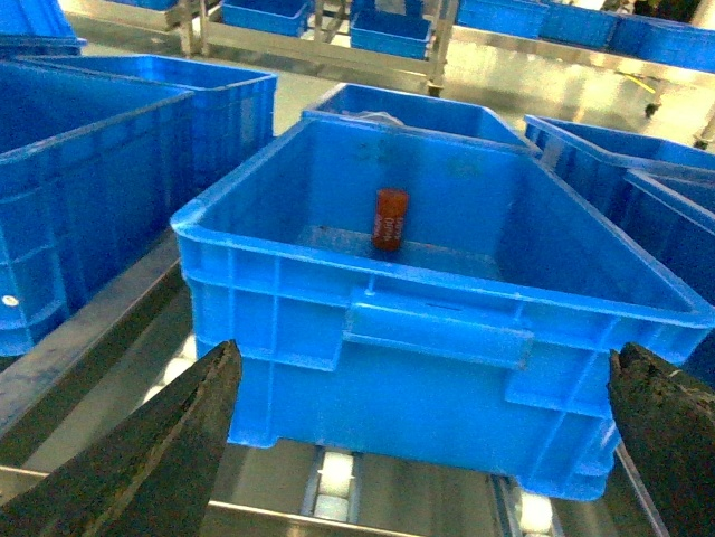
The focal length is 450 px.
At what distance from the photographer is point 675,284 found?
28.9cm

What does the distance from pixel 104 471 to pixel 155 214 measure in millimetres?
566

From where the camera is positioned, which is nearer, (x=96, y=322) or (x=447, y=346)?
(x=447, y=346)

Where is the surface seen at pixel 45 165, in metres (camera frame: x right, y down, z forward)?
(-0.251, -0.090, 0.351)

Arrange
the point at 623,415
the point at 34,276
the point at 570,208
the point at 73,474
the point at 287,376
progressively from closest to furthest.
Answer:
the point at 73,474 → the point at 623,415 → the point at 287,376 → the point at 34,276 → the point at 570,208

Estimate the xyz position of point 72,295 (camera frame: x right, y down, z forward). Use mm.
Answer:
(-264, 16, 404)

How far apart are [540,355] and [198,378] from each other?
0.732 feet

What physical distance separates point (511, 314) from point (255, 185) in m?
0.237

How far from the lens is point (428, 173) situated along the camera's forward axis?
0.631m

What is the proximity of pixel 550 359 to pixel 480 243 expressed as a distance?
16.30 inches

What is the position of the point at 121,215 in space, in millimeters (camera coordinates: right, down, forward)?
(-259, -68, 477)

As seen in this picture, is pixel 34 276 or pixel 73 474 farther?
pixel 34 276

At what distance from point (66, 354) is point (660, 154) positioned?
116.3 centimetres

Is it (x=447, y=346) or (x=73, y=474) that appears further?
(x=447, y=346)

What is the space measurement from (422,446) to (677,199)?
435mm

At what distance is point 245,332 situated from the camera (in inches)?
10.83

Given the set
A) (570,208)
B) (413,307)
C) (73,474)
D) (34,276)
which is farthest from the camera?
(570,208)

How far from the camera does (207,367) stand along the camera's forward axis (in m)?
0.088

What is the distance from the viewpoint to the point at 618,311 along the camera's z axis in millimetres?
240

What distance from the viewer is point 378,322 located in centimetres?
24.4

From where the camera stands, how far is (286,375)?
28.8cm

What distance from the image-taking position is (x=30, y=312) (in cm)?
36.2

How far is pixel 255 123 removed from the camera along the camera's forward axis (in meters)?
0.920
